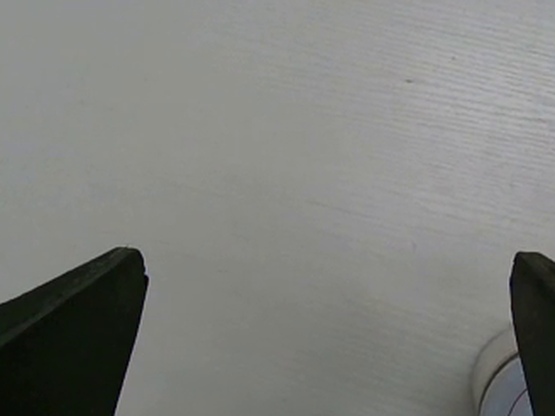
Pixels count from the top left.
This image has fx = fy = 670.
How far from the camera would you say the spot at (x=131, y=29) is in centimetres? Answer in JSON. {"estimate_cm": 38}
Depth of the spot at (x=246, y=344) from the viewer in centimetres? Answer in JSON. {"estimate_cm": 35}
Which sits further from the lens, the spot at (x=483, y=352) or the spot at (x=114, y=122)? Answer in JSON. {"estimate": "spot at (x=114, y=122)"}
Need depth of the spot at (x=127, y=14) from the camera. Give it in centimetres. Answer in JSON. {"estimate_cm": 38}
distance from camera to the spot at (x=498, y=406) in centimetres? Answer in JSON. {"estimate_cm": 23}
What's the depth of the spot at (x=425, y=237) in this frame in centimetres? Answer in JSON. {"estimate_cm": 33}
What is the direct line distance between the spot at (x=246, y=344) and the spot at (x=131, y=29) in centimetres? Answer in JSON. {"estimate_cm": 19}
